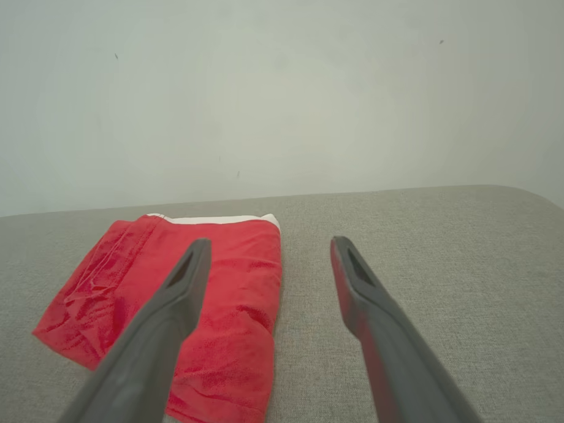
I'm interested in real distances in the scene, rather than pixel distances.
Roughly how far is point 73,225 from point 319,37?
0.50 m

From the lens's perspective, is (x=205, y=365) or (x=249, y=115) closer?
(x=205, y=365)

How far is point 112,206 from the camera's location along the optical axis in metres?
0.70

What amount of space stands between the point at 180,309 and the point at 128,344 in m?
0.02

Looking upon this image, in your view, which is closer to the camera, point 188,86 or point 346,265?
point 346,265

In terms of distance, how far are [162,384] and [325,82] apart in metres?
0.57

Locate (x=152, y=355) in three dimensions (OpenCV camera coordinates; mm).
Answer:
(-29, 32, 65)

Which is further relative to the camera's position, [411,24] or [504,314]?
[411,24]

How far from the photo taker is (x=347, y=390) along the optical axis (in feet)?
0.60

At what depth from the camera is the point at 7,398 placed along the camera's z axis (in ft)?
0.66

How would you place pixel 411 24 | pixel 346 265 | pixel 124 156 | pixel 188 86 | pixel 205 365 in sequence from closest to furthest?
pixel 346 265
pixel 205 365
pixel 411 24
pixel 188 86
pixel 124 156

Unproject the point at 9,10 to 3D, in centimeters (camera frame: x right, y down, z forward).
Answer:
(-50.2, -37.1, 55.2)

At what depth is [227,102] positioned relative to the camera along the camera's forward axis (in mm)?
588

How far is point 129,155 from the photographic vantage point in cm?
64.7

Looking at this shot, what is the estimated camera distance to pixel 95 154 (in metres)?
0.65

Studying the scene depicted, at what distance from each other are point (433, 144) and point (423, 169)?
50 millimetres

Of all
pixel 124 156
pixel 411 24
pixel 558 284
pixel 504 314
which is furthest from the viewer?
pixel 124 156

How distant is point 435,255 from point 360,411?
0.18m

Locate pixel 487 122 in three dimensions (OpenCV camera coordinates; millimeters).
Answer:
(378, -163, 559)

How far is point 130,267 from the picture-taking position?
242 mm

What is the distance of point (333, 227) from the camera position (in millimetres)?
360

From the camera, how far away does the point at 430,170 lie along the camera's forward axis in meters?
0.60

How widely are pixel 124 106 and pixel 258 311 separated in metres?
0.57
